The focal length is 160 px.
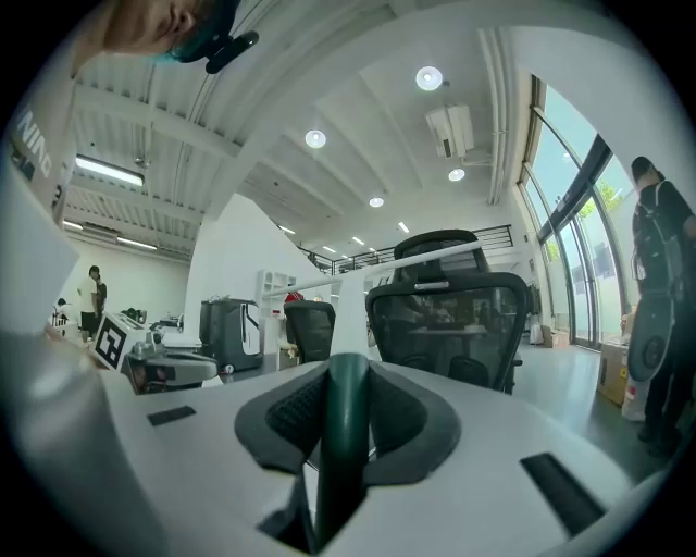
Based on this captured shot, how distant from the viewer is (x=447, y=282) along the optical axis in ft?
1.31

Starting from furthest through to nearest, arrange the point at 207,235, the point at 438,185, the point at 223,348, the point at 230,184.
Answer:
the point at 438,185 > the point at 207,235 > the point at 223,348 > the point at 230,184

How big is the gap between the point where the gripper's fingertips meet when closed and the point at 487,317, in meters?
0.47

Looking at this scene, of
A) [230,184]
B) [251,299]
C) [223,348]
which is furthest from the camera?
[251,299]

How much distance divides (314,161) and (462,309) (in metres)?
5.65

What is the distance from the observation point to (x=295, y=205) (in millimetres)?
5927

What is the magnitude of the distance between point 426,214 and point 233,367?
6.63 meters

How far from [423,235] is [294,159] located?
554.5cm

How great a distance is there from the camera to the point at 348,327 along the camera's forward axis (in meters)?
0.10

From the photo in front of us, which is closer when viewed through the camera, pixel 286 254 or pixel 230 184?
pixel 230 184

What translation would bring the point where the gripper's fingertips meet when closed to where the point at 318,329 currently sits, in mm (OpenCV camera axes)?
(-156, 187, 685)

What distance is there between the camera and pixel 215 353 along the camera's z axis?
1839 mm

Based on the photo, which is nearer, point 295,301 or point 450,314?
point 450,314

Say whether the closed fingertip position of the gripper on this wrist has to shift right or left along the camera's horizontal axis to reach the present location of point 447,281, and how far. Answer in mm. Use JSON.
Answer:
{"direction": "right", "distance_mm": 264}

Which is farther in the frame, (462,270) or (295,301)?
(295,301)

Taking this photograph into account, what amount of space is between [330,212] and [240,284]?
4.83 meters

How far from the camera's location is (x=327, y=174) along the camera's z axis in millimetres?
4897

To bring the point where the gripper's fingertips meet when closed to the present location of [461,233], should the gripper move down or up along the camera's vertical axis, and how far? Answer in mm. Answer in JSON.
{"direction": "up", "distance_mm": 194}

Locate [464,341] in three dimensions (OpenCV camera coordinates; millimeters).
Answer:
(341, 180, 419)

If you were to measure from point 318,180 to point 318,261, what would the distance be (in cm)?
318.1

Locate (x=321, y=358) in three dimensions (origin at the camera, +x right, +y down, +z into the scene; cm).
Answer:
(-16.3, 42.9, 85.3)

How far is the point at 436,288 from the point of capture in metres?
0.42

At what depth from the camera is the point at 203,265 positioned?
7.200ft

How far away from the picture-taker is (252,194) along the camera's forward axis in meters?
4.99

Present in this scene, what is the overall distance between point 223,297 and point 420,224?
604.7 cm

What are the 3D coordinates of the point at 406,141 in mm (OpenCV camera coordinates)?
(1568, -3941, 3713)

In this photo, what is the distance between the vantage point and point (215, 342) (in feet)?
6.22
